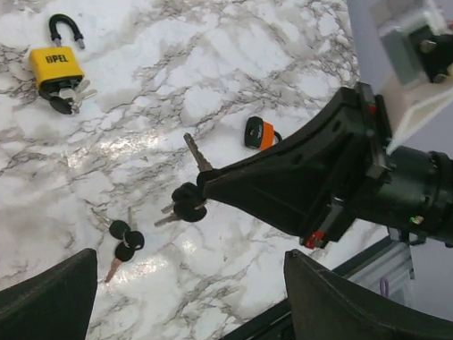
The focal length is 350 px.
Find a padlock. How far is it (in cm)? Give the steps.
Location: (59, 77)
Opposite edges: (49, 19), (70, 114)
Size in the image = √((70 − 49)² + (114 − 19)²) = 97 px
True size ≈ 10.7 cm
Depth = focal length × true size / size in the image = 350 × 10.7 / 97 = 38.6 cm
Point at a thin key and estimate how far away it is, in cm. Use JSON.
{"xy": [205, 166], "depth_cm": 29.1}
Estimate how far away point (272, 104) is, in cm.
56.6
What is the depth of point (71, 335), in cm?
11.7
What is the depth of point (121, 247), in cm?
42.4
